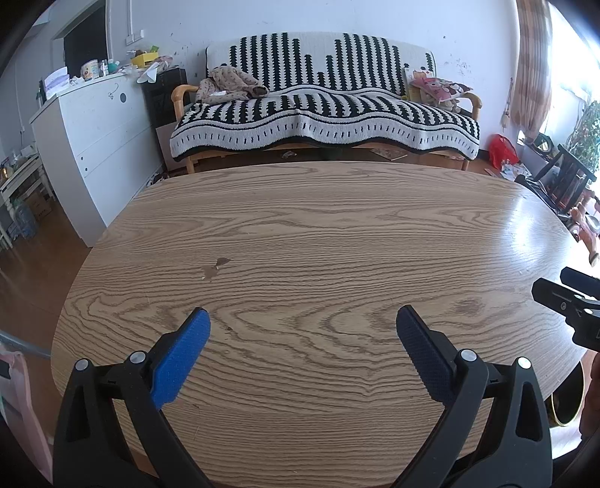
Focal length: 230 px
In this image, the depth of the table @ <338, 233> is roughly 32 cm.
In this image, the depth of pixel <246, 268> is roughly 28 cm.
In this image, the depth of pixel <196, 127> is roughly 90 cm.
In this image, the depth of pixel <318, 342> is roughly 21 cm.
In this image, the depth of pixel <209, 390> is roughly 17 cm.
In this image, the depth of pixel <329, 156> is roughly 148 cm.
